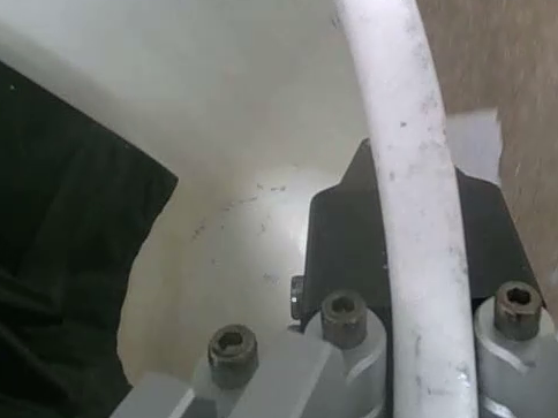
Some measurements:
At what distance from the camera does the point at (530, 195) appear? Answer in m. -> The point at (530, 195) sits about 0.430 m away.
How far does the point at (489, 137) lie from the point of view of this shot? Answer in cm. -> Somewhere near 44.6 cm.
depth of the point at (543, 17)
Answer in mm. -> Estimated at 446 mm.
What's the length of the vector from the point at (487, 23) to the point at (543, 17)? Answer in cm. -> Roughly 4.7 cm.
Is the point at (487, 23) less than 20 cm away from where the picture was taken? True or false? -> False
